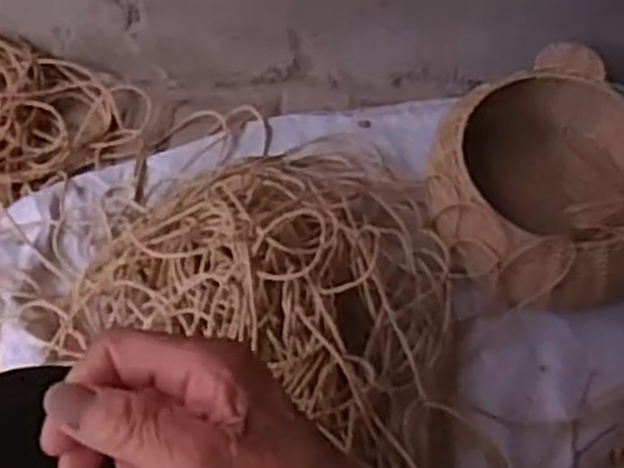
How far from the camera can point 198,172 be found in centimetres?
114.6

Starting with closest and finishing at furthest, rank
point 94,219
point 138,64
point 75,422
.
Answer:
1. point 75,422
2. point 94,219
3. point 138,64

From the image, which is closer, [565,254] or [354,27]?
[565,254]

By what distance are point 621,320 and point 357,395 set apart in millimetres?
404

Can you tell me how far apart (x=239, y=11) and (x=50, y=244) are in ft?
1.278

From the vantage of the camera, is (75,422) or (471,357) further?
(471,357)

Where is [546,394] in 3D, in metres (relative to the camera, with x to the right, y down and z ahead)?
(0.285, 0.195, 1.002)

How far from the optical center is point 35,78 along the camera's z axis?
121.4 cm

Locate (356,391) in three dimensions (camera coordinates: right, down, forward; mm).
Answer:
(48, 165, 881)

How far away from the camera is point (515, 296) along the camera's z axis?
3.385 ft

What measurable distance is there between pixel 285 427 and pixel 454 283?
0.784m

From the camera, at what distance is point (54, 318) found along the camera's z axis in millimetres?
1014

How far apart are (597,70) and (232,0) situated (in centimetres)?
49.1

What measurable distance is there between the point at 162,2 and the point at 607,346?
739 mm

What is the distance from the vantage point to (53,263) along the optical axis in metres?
1.066

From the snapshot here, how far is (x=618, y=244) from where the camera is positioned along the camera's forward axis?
0.957 meters

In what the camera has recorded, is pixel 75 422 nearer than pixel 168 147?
Yes

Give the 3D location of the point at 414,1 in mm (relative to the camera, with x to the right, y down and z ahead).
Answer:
(146, -322, 1184)

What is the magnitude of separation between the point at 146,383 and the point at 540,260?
0.742 m

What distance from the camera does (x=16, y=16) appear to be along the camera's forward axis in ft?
3.874

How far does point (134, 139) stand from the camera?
3.927ft

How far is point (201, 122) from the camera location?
1.227 m

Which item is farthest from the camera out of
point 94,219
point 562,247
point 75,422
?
point 94,219
